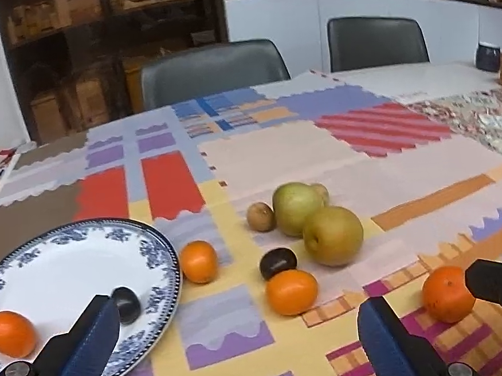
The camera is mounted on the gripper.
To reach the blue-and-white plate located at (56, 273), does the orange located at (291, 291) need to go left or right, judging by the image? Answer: left
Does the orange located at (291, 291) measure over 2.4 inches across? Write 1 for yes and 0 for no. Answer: 0
